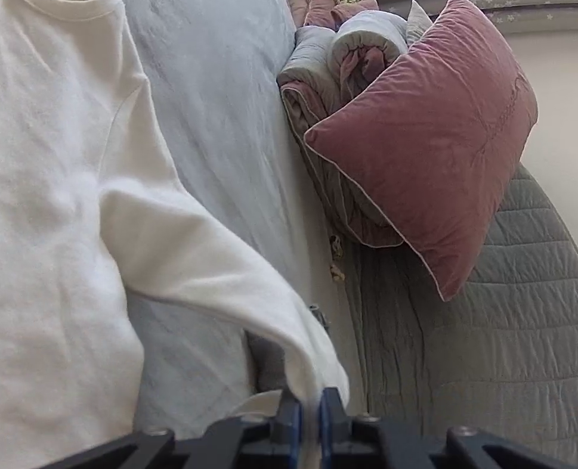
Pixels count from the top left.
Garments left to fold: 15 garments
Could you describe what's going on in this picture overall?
A cream long-sleeved top is spread out on pale grey fabric, with one sleeve reaching down towards the dark gripper at the bottom edge. To the right are a dusty pink cushion, some rolled or folded bedding and a grey quilted cover.
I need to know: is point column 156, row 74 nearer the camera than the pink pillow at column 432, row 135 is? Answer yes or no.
Yes.
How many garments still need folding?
15 garments
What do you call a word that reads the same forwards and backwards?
It is called a palindrome.
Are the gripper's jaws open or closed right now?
The jaws look closed, or nearly so, around the end of the sleeve.
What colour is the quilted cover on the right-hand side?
Grey
